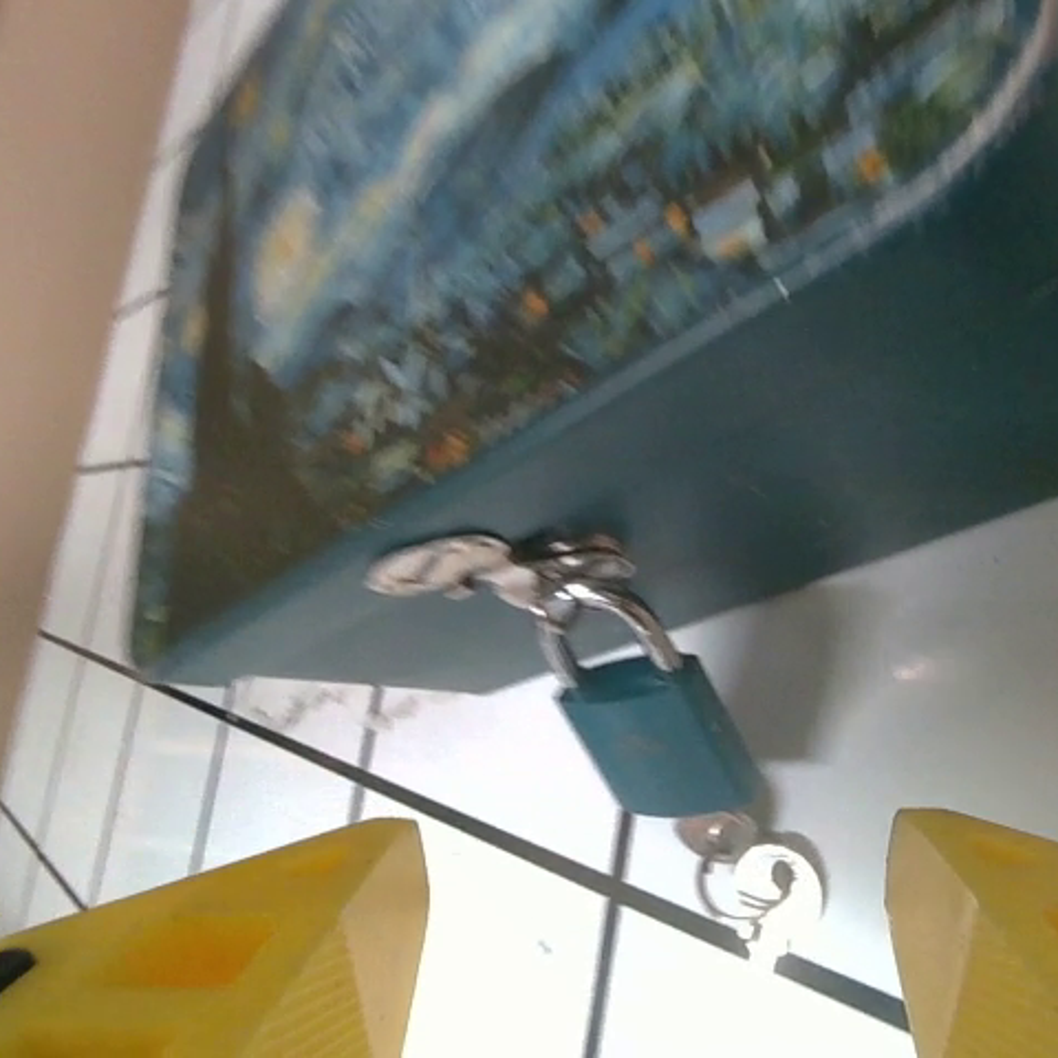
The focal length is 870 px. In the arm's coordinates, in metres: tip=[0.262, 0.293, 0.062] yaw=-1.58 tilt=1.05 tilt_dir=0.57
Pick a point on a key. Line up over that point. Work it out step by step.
Key: at (759, 871)
Going straight down, the gripper lands at: (899, 852)
Error right in the image ≈ -0.026 m
Error up in the image ≈ -0.003 m
Image right, in the arm's axes = (cos(yaw), sin(yaw)) = (cos(-1.58), sin(-1.58)) = (-0.009, -1.000)
Image up, in the arm's axes = (-sin(yaw), cos(yaw)) = (1.000, -0.009)
Move = error right * image right + error up * image up = -0.026 * (-0.009, -1.000) + (-0.003) * (1.000, -0.009) = (-0.003, 0.026) m
Goal = tip + move = (0.262, 0.293) + (-0.003, 0.026) = (0.259, 0.319) m
Length of the move = sqrt((-0.003)^2 + 0.026^2) = 0.026 m
Lined up before moving (within 0.02 m)? 0.026 >= 0.02, so no
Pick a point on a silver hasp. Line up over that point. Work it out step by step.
Silver hasp: at (483, 569)
Going straight down, the gripper lands at: (899, 852)
Error right in the image ≈ -0.020 m
Error up in the image ≈ 0.035 m
Image right, in the arm's axes = (cos(yaw), sin(yaw)) = (cos(-1.58), sin(-1.58)) = (-0.009, -1.000)
Image up, in the arm's axes = (-sin(yaw), cos(yaw)) = (1.000, -0.009)
Move = error right * image right + error up * image up = -0.020 * (-0.009, -1.000) + 0.035 * (1.000, -0.009) = (0.035, 0.020) m
Goal = tip + move = (0.262, 0.293) + (0.035, 0.020) = (0.297, 0.313) m
Length of the move = sqrt(0.035^2 + 0.020^2) = 0.040 m
Lined up before moving (within 0.02 m)? 0.040 >= 0.02, so no
